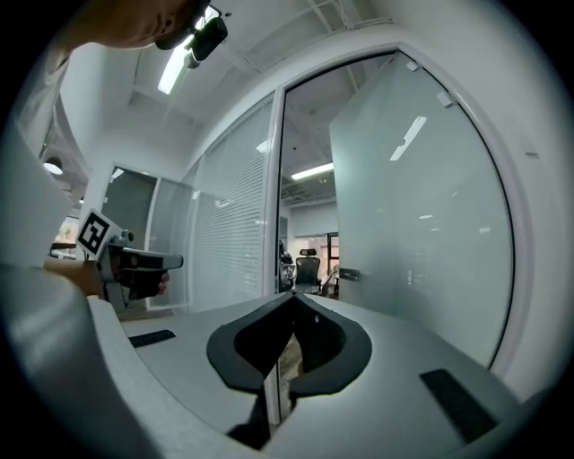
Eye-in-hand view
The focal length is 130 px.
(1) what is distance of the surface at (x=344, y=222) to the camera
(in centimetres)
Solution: 86.1 cm
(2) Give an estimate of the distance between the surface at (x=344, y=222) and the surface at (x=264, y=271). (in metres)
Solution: 0.605 m
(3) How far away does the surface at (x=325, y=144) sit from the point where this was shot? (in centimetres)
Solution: 259.2 cm
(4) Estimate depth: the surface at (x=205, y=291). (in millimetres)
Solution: 861 mm
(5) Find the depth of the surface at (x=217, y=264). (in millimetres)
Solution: 786 mm
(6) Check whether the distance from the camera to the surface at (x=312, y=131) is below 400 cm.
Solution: yes
